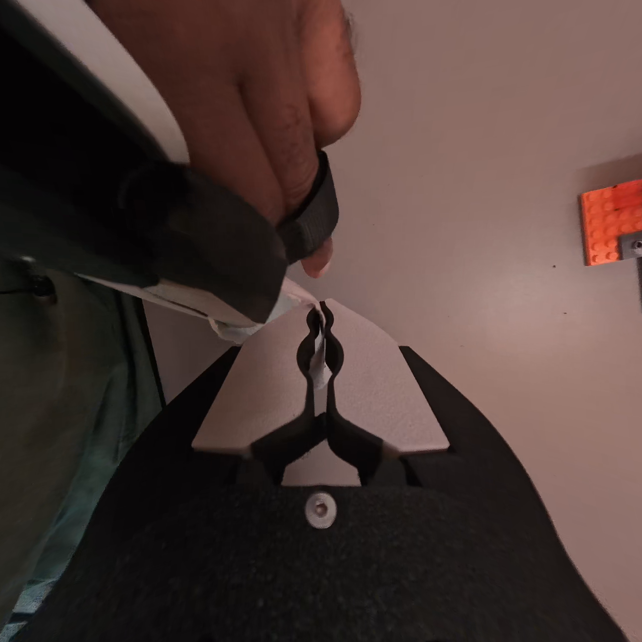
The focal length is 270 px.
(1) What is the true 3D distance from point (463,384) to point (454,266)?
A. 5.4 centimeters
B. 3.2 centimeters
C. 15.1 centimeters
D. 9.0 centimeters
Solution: D. 9.0 centimeters
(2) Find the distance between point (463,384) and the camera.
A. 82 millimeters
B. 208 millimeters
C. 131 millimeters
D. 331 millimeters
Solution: B. 208 millimeters
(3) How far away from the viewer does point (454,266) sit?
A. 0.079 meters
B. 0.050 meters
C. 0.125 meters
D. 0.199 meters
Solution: D. 0.199 meters
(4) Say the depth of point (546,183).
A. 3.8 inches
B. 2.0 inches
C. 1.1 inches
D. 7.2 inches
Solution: D. 7.2 inches
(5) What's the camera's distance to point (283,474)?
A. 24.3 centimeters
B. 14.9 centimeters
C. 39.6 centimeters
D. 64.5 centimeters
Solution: A. 24.3 centimeters
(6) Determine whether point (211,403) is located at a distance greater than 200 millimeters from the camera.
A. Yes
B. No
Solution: B. No
